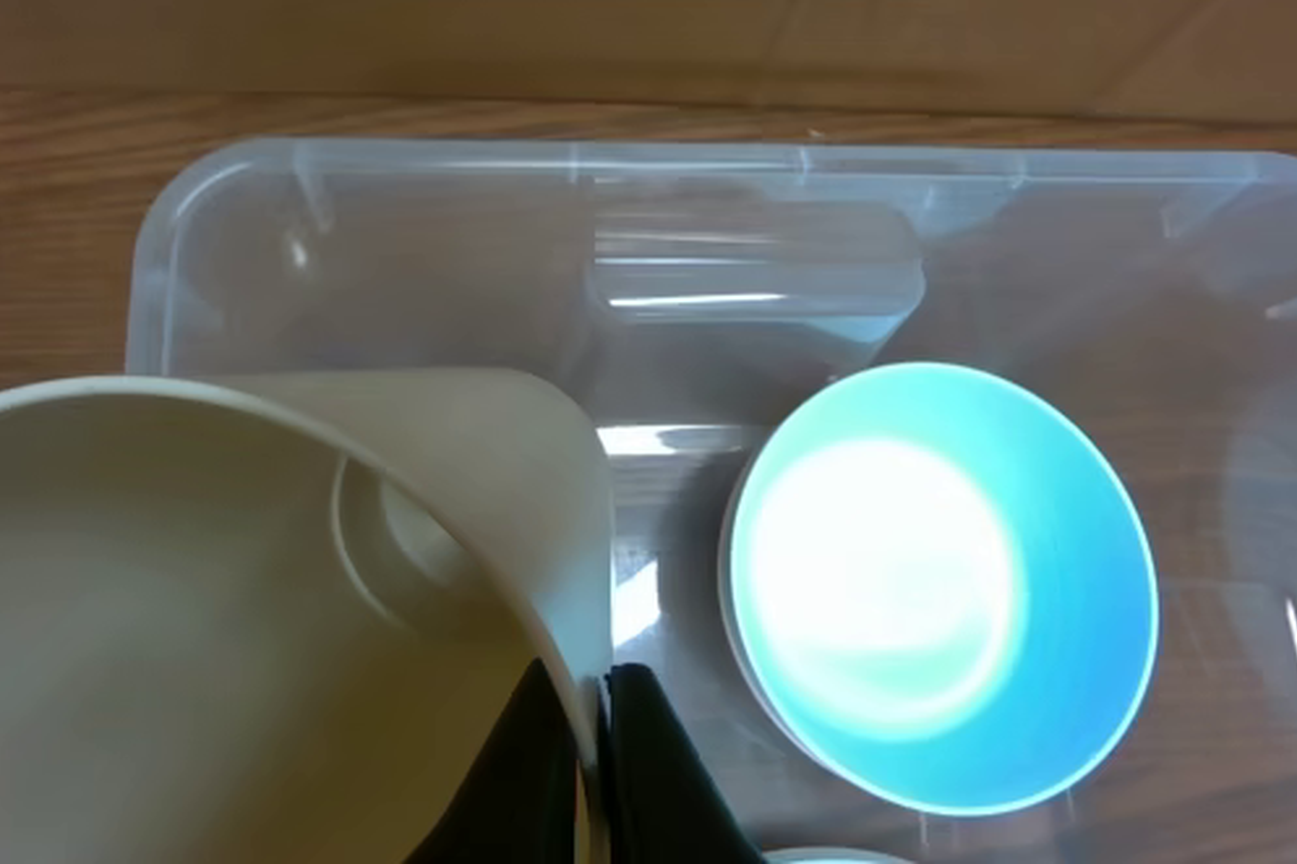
> Tell me which way the blue bowl at column 940, row 580 should move sideways to be centred in the frame.
left
> The blue bowl at column 940, row 580 stays where it is. Does the container at column 679, row 343 need to be moved left or right to reach it?
right
> Robot gripper fingers open to 3 in: is the blue bowl at column 940, row 580 narrow enough to fit between them? True or false?
false
